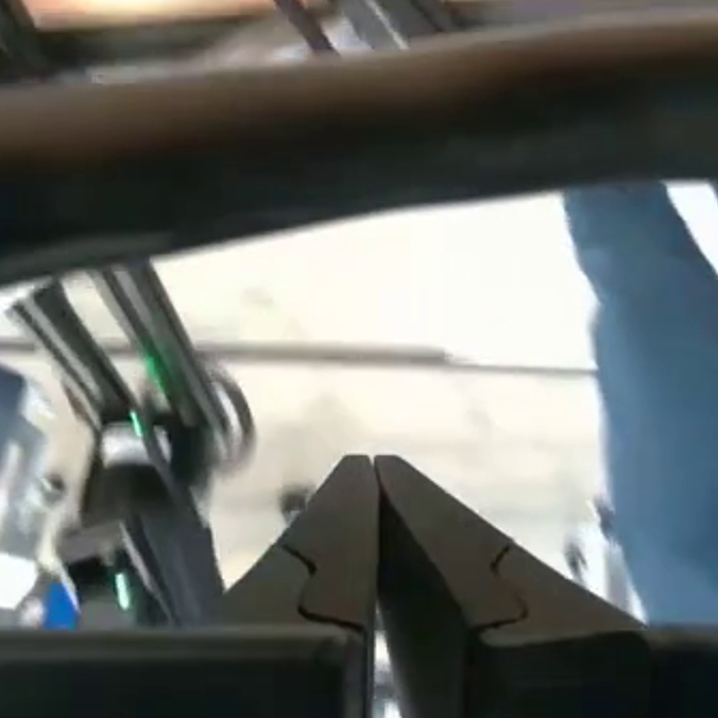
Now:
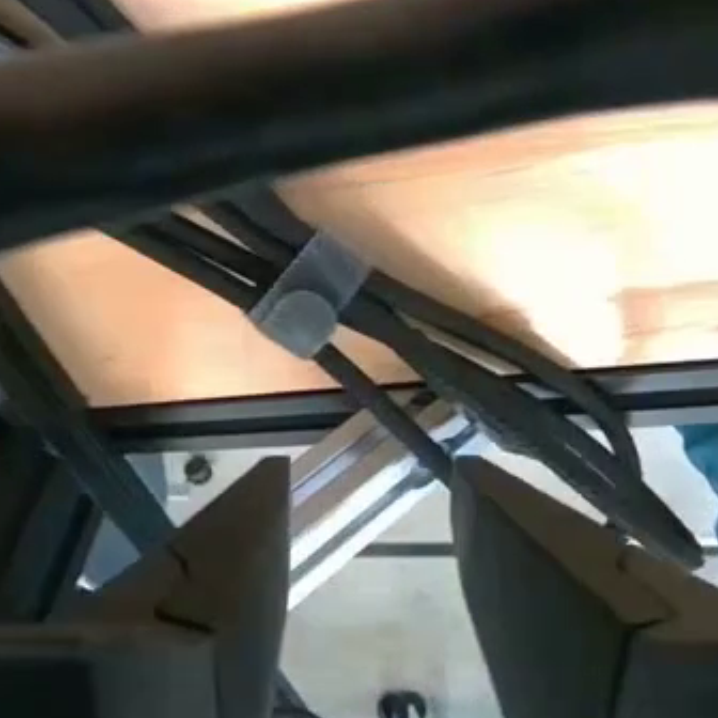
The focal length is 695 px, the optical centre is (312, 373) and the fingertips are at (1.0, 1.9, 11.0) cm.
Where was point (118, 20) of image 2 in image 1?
out of view
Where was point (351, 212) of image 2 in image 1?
out of view
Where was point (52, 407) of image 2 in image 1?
[6, 16]
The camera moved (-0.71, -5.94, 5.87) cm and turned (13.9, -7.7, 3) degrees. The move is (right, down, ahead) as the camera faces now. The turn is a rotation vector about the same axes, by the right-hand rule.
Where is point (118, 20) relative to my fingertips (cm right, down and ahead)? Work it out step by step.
Same point in image 1: out of view, so can't triangulate
Estimated depth ≈ 11.9 cm
Right of the camera = (x − centre x) × depth ÷ focal length = (118 − 312) × 11.9 ÷ 695 = -3.3 cm
Down from the camera = (y − centre y) × depth ÷ focal length = (20 − 373) × 11.9 ÷ 695 = -6.0 cm
From the fingertips = (right, down, depth) − fingertips = (-3.3, -6.0, 11.9) − (1.0, 1.9, 11.0) = (-4.3, -7.9, 0.9) cm
Would the fingertips close on that exact spot? no
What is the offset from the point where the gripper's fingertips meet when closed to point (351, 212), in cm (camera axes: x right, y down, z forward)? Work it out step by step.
Same point in image 1: out of view, so can't triangulate
Estimated depth ≈ 14.1 cm
Right of the camera = (x − centre x) × depth ÷ focal length = (351 − 312) × 14.1 ÷ 695 = 0.8 cm
Down from the camera = (y − centre y) × depth ÷ focal length = (212 − 373) × 14.1 ÷ 695 = -3.3 cm
From the fingertips = (right, down, depth) − fingertips = (0.8, -3.3, 14.1) − (1.0, 1.9, 11.0) = (-0.2, -5.2, 3.1) cm
Would the fingertips close on that exact spot? no
